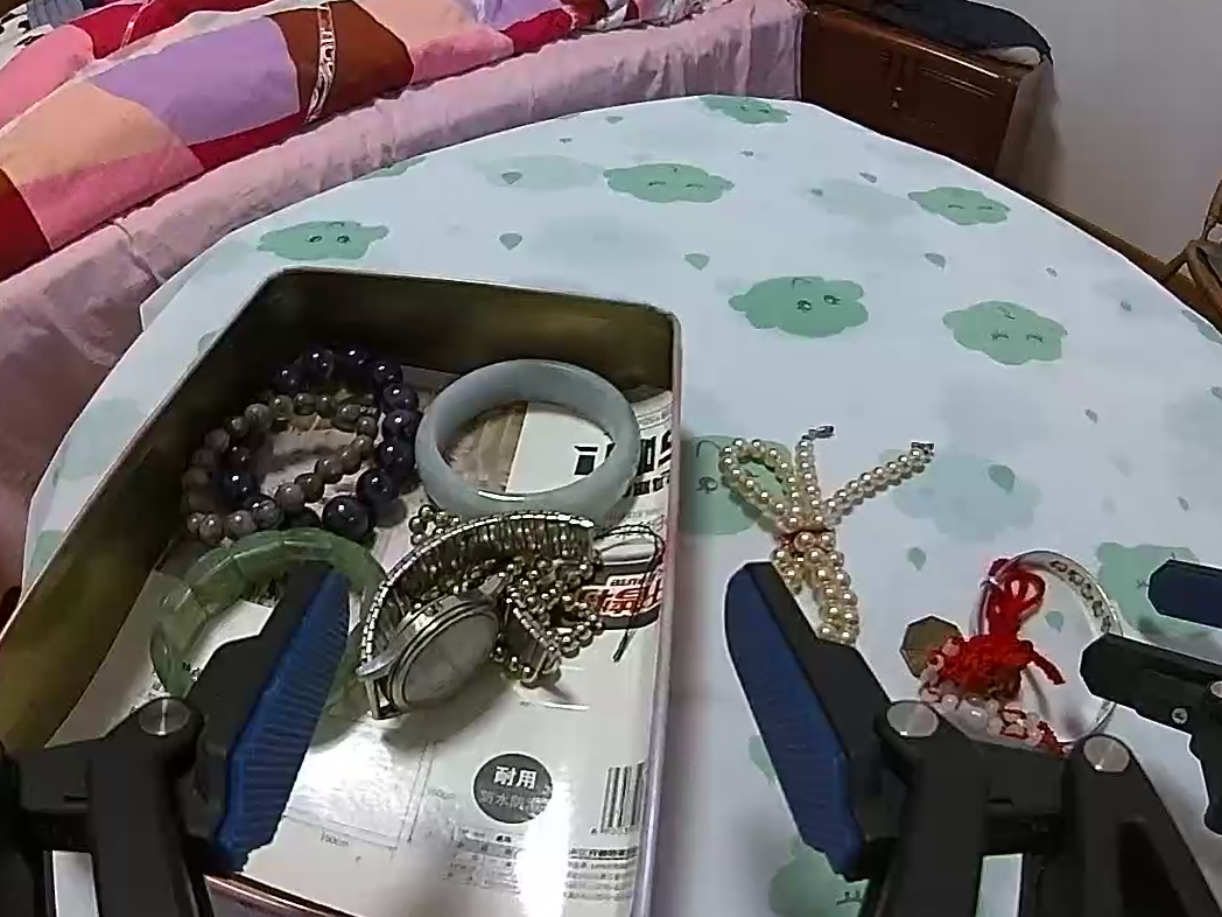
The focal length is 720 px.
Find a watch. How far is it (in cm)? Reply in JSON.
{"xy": [432, 623], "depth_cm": 16.0}
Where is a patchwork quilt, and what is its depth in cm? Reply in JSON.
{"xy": [127, 81], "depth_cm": 72.1}
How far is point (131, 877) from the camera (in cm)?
4.8
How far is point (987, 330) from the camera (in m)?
0.290
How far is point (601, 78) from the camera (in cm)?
108.9
